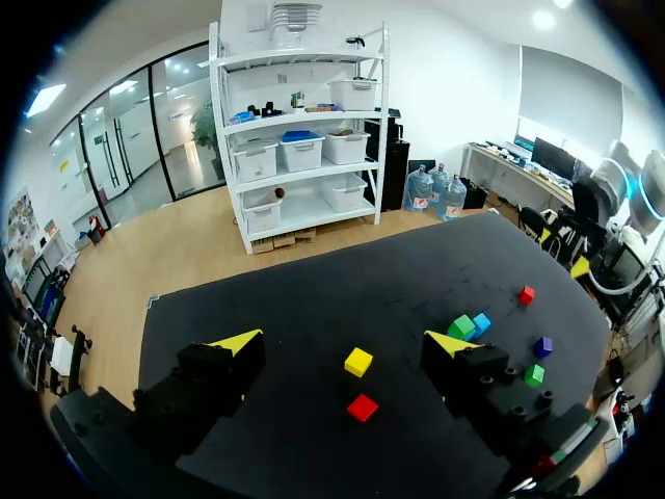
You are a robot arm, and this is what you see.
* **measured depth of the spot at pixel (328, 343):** 340 millimetres.
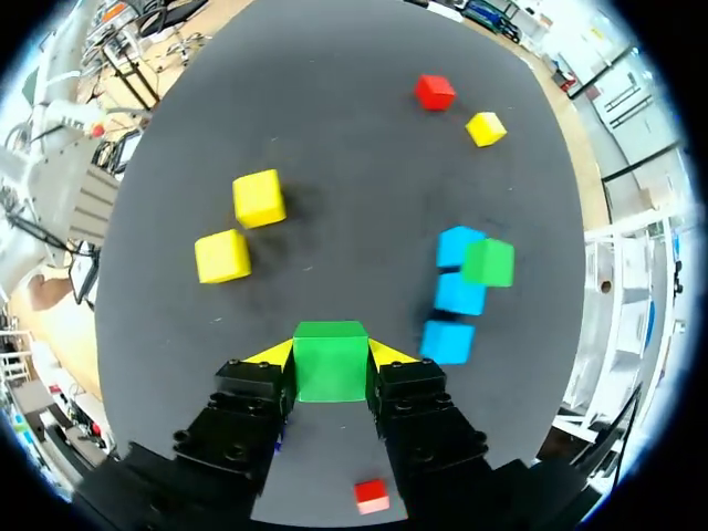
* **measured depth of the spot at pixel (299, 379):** 85 millimetres.
